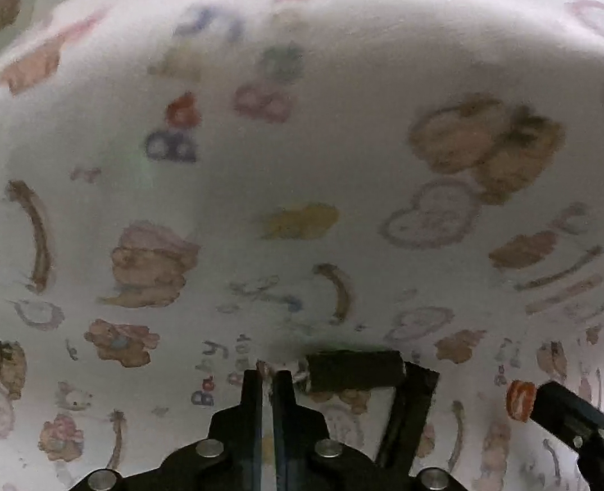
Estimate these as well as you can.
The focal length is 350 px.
[INFO] the surface at (x=437, y=197) z-depth: 0.074 metres
[INFO] camera depth of the dark wrapper located at (x=351, y=372): 0.145 metres
[INFO] the dark strip located at (x=410, y=417) distance to camera: 0.145 metres
[INFO] camera depth of the surface at (x=189, y=319): 0.120 metres
[INFO] measured depth of the surface at (x=256, y=215): 0.075 metres
